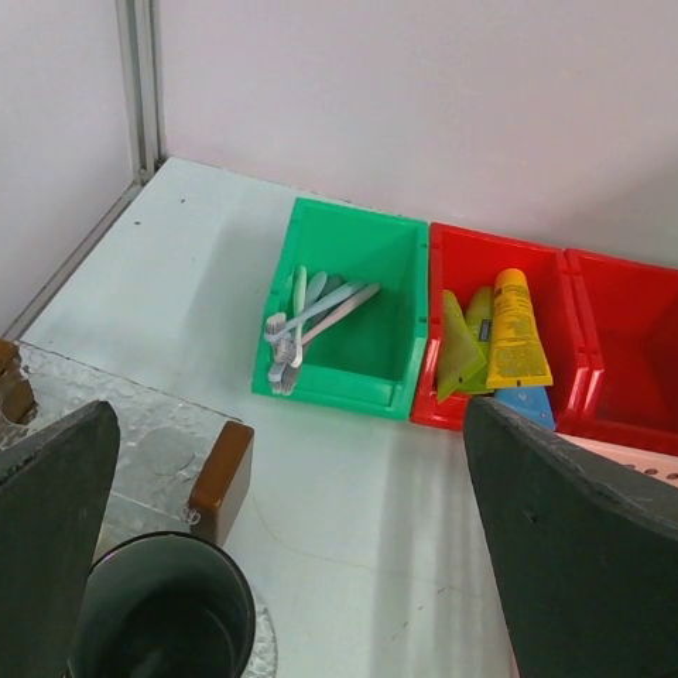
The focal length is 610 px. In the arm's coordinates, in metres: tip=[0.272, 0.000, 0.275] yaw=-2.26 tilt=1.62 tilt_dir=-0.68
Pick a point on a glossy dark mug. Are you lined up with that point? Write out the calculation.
Glossy dark mug: pixel (168, 617)
Going straight down, the gripper lands at: (254, 644)
Offset right in the image ~ -0.050 m
Offset up in the image ~ 0.037 m
Image right, in the arm's axes = (cos(yaw), sin(yaw)) = (cos(-2.26), sin(-2.26)) = (-0.636, -0.772)
Image up, in the arm's axes = (-sin(yaw), cos(yaw)) = (0.772, -0.636)
Move = offset right * image right + offset up * image up = -0.050 * (-0.636, -0.772) + 0.037 * (0.772, -0.636) = (0.060, 0.015) m
New position = tip + move = (0.272, 0.000) + (0.060, 0.015) = (0.332, 0.015) m
Distance to move = sqrt(0.060**2 + 0.015**2) = 0.062 m
Lined up (within 0.02 m)? 0.062 >= 0.02, so no
